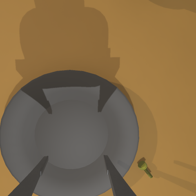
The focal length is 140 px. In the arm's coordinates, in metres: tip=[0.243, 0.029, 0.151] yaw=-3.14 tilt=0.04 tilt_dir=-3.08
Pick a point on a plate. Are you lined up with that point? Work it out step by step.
Plate: pixel (69, 132)
Where the gripper would land: (76, 134)
Gap right in the picture ≈ -0.012 m
Gap up in the picture ≈ 0.003 m
Picture right, in the arm's axes = (cos(yaw), sin(yaw)) = (cos(-3.14), sin(-3.14)) = (-1.000, -0.002)
Picture up, in the arm's axes = (-sin(yaw), cos(yaw)) = (0.002, -1.000)
Move = gap right · picture right + gap up · picture up = -0.012 · (-1.000, -0.002) + 0.003 · (0.002, -1.000) = (0.012, -0.003) m
New position = tip + move = (0.243, 0.029) + (0.012, -0.003) = (0.255, 0.026) m
Length of the move = √(0.012² + (-0.003)²) = 0.012 m
Lined up (within 0.02 m)? 0.012 < 0.02, so yes
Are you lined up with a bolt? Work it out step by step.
Bolt: pixel (143, 167)
Where the gripper would land: (76, 134)
Gap right in the picture ≈ 0.110 m
Gap up in the picture ≈ -0.056 m
Picture right, in the arm's axes = (cos(yaw), sin(yaw)) = (cos(-3.14), sin(-3.14)) = (-1.000, -0.002)
Picture up, in the arm's axes = (-sin(yaw), cos(yaw)) = (0.002, -1.000)
Move = gap right · picture right + gap up · picture up = 0.110 · (-1.000, -0.002) + (-0.056) · (0.002, -1.000) = (-0.110, 0.056) m
New position = tip + move = (0.243, 0.029) + (-0.110, 0.056) = (0.133, 0.085) m
Length of the move = √((-0.110)² + 0.056²) = 0.123 m
Lined up (within 0.02 m)? 0.123 ≥ 0.02, so no
